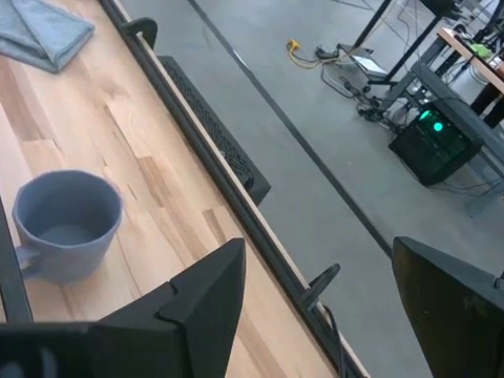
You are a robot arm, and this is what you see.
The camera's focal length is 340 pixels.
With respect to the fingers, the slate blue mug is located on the left.
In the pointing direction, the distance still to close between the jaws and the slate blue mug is 23.7 cm.
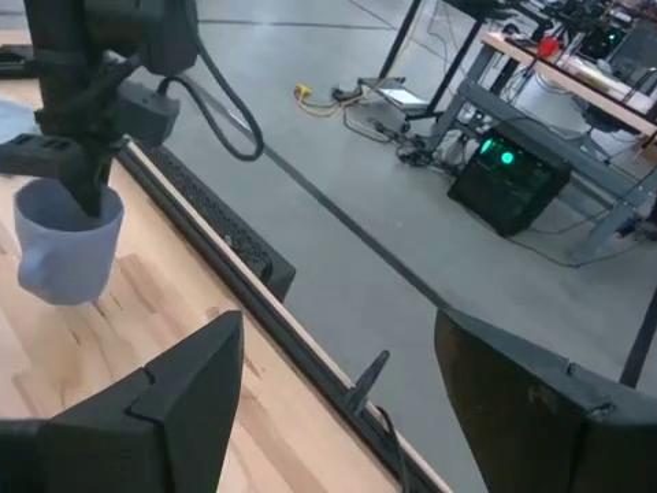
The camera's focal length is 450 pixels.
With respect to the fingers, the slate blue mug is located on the left.
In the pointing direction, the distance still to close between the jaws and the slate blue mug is 24.6 cm.
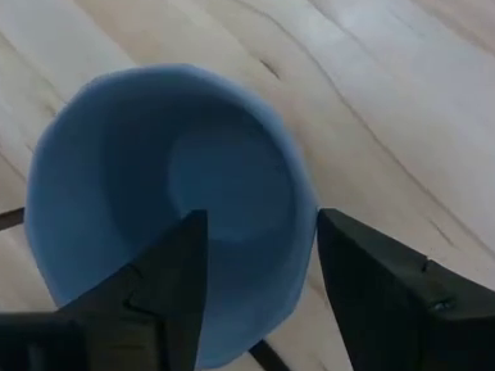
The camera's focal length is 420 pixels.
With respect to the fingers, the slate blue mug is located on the left.
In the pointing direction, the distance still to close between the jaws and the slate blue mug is 6.7 cm.
